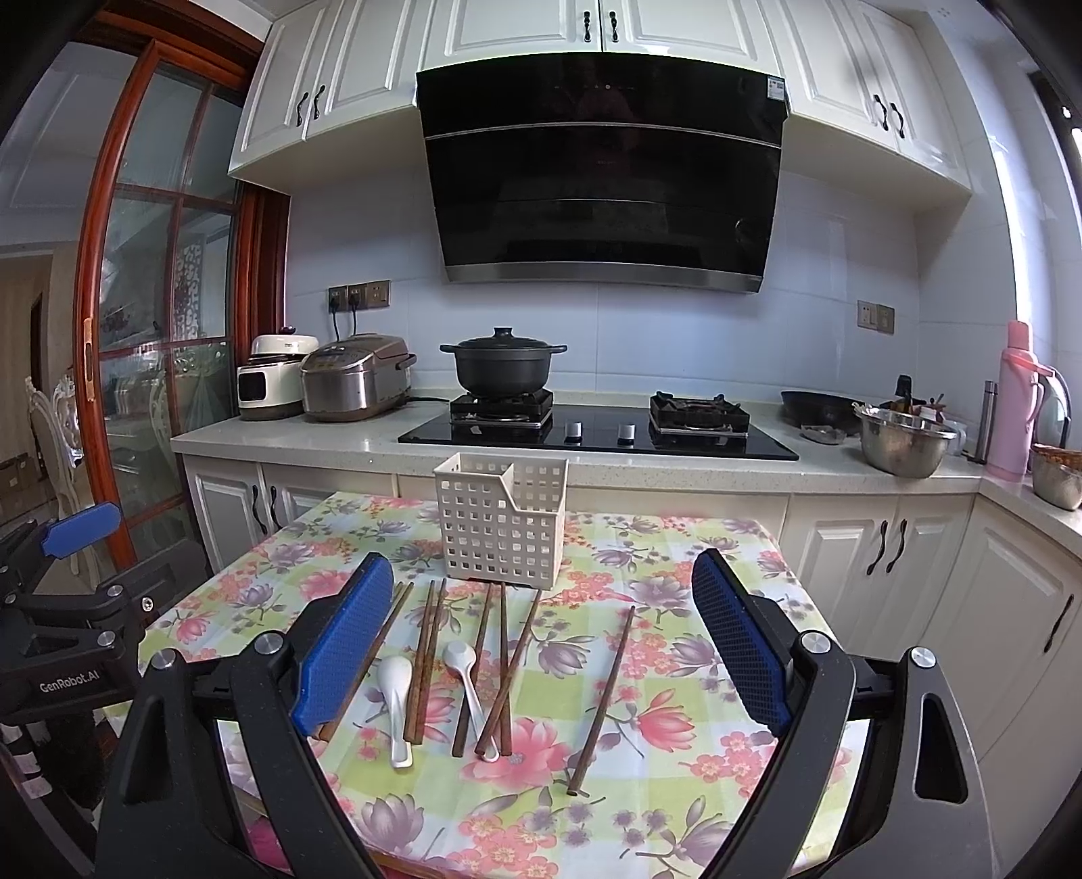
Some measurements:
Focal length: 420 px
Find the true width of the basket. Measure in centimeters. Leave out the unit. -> 14.7
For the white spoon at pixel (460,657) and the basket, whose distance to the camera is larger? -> basket
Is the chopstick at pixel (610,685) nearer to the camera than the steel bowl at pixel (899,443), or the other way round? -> chopstick
